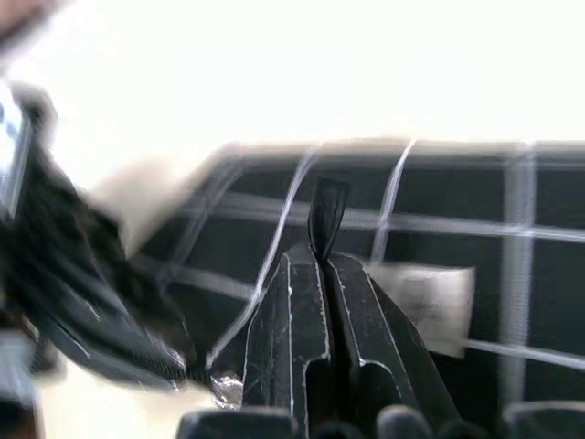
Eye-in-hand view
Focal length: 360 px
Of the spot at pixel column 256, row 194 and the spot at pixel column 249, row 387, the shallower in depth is the spot at pixel column 249, row 387.
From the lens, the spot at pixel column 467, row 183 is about 0.13 m away.
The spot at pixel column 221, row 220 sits 0.18 m from the camera.
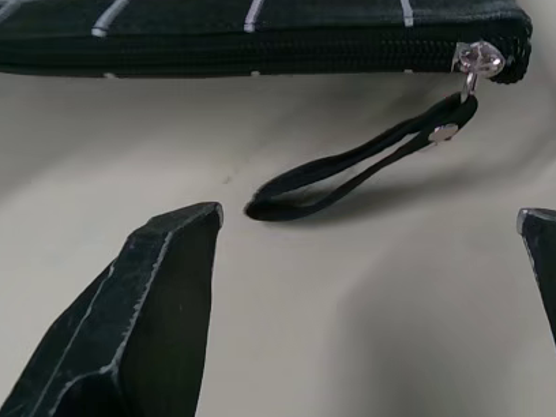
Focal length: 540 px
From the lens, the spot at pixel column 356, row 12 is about 0.14 m away.
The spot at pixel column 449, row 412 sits 0.12 m from the camera.
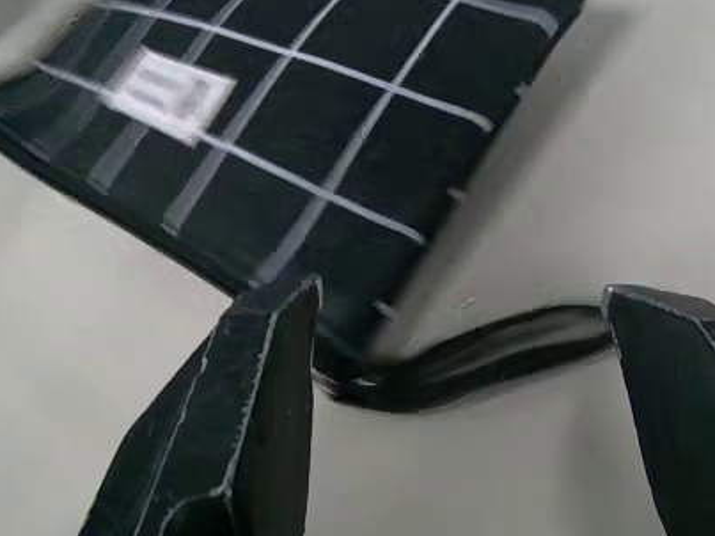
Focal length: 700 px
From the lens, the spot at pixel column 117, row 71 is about 0.24 m away.
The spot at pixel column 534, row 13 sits 0.18 m from the camera.
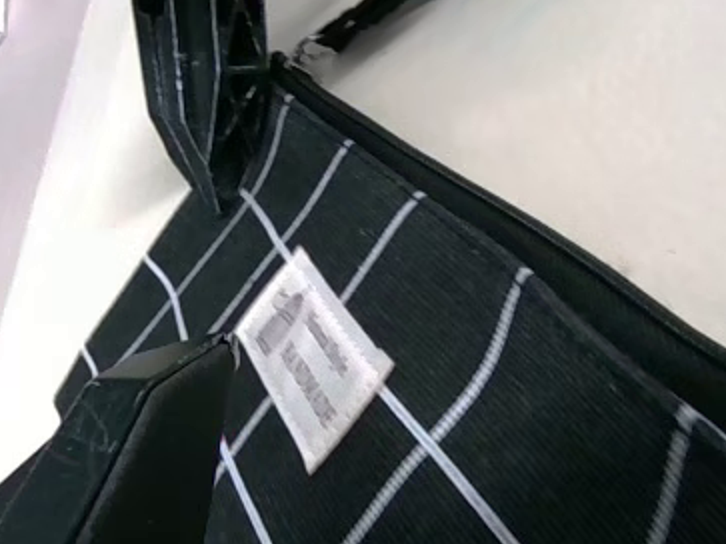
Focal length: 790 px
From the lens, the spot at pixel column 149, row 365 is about 0.09 m away.
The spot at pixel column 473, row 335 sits 0.13 m from the camera.
